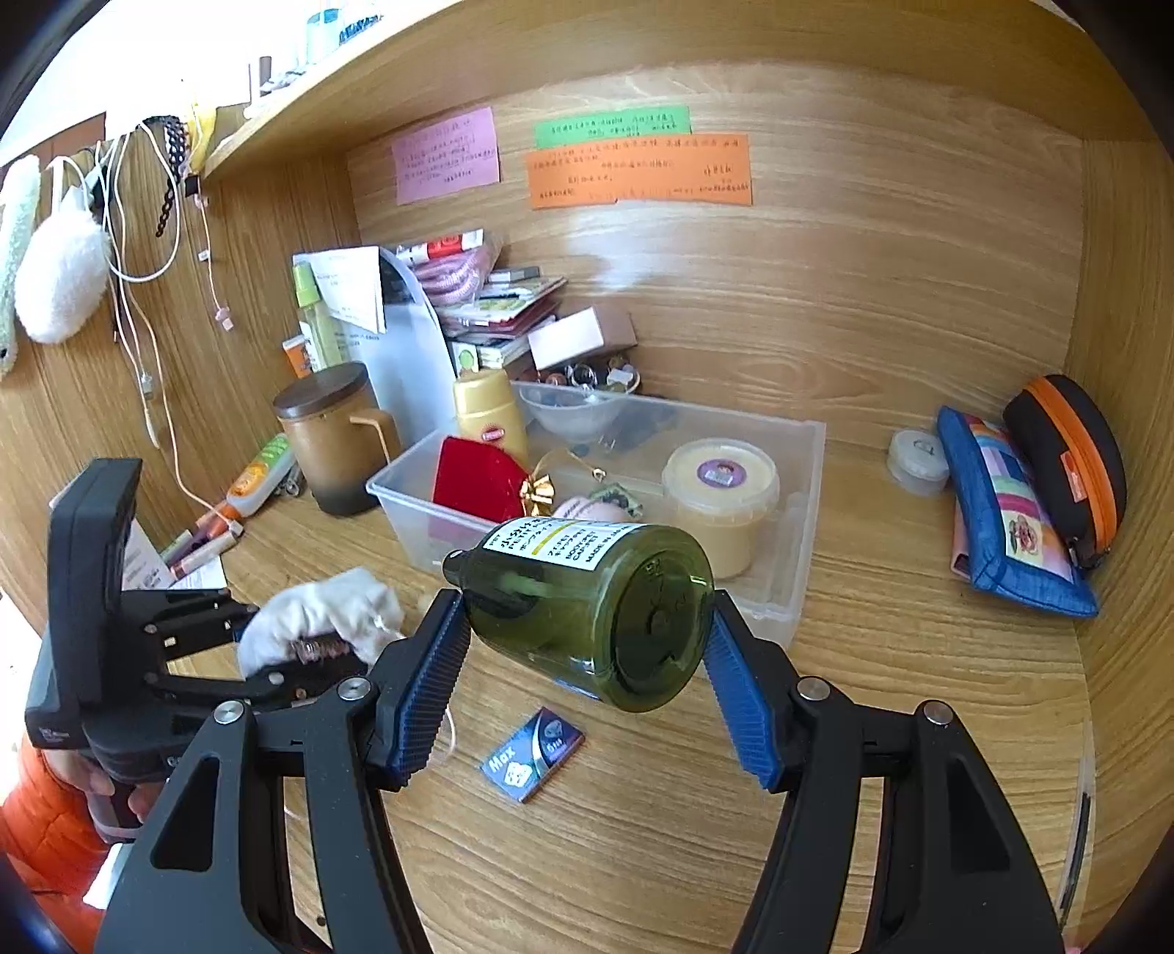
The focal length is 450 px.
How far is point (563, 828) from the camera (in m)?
0.162
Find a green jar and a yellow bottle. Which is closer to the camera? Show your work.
Green jar: pixel (605, 607), depth: about 8.9 cm
Yellow bottle: pixel (483, 395), depth: about 30.8 cm
Compare the depths: 8.9 < 30.8
Closer to the camera: green jar
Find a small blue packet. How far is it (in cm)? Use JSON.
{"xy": [544, 743], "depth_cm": 19.2}
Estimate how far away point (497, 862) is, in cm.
14.8
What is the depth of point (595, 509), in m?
0.242
